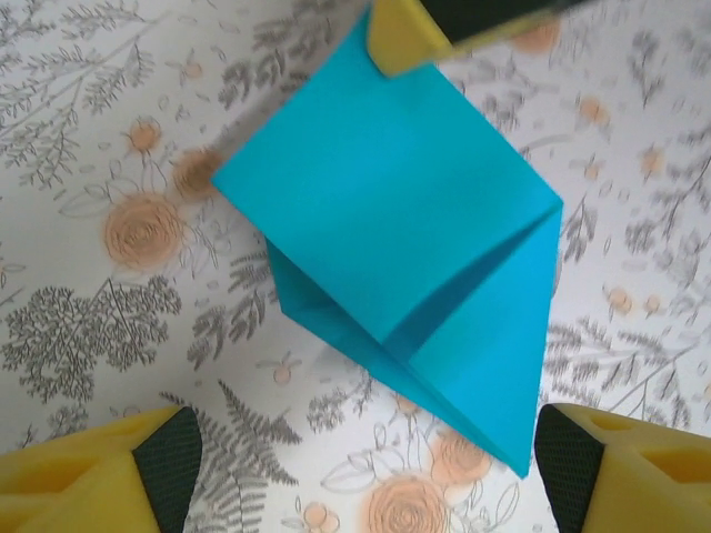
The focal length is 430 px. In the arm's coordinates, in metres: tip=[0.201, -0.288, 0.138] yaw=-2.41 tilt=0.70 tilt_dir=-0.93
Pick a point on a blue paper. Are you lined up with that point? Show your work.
Blue paper: pixel (411, 228)
Going straight down, the gripper lands at: (347, 397)
Error right in the picture ≈ 0.024 m
Error up in the picture ≈ 0.067 m
Picture right, in the arm's axes = (cos(yaw), sin(yaw)) = (cos(-2.41), sin(-2.41)) = (-0.744, -0.668)
Picture up, in the arm's axes = (-sin(yaw), cos(yaw)) = (0.668, -0.744)
Move = error right × picture right + error up × picture up = 0.024 × (-0.744, -0.668) + 0.067 × (0.668, -0.744) = (0.027, -0.066) m
Goal = tip + move = (0.201, -0.288) + (0.027, -0.066) = (0.228, -0.354) m
Length of the move = √(0.027² + (-0.066)²) = 0.071 m
Lined up (within 0.02 m)? 0.071 ≥ 0.02, so no
